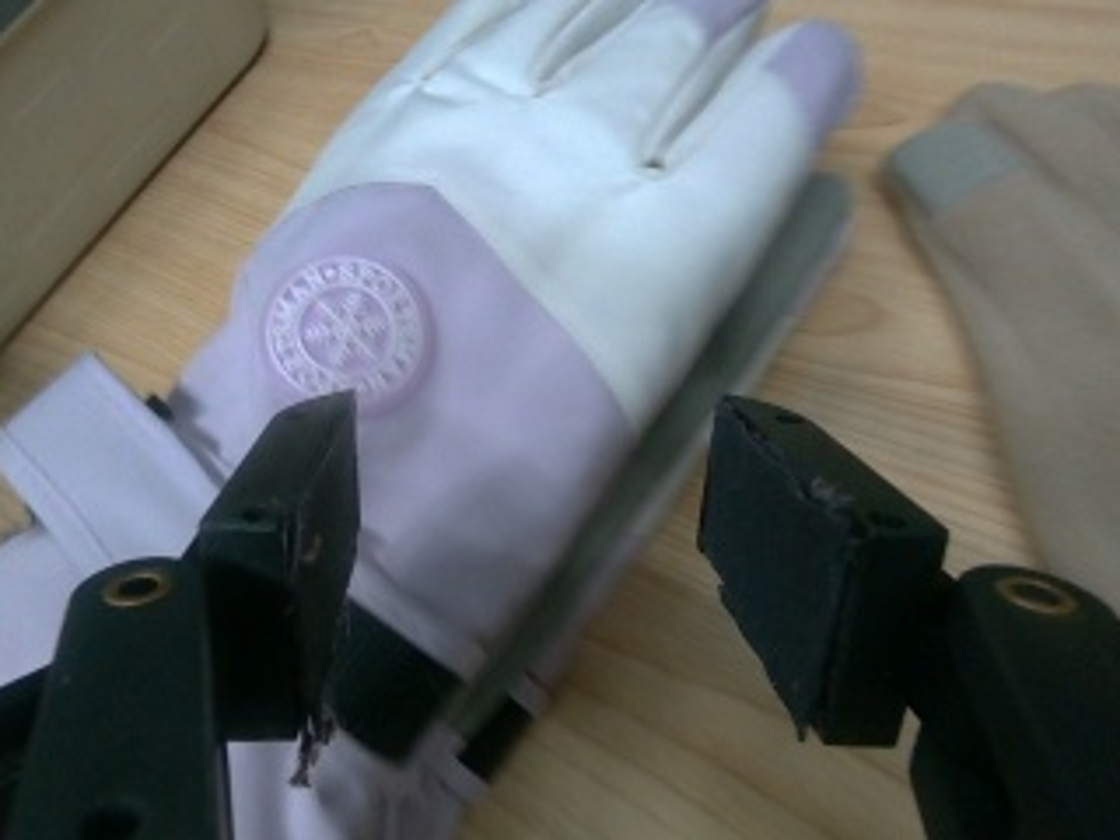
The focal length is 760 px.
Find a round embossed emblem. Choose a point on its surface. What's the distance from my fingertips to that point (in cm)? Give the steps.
Where the fingertips would meet: pixel (517, 463), depth ≈ 11.2 cm
Round embossed emblem: pixel (348, 327), depth ≈ 11.6 cm
Forward = object depth - fingertip depth = 11.6 - 11.2 = 0.4 cm
Right of the fingertips ≈ -2.5 cm
Down from the fingertips ≈ -2.1 cm
Total distance = √(forward² + right² + down²) = √(0.4² + (-2.5)² + (-2.1)²) = 3.3 cm
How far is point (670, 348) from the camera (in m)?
0.11
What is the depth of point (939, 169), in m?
0.18
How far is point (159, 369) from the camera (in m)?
0.25
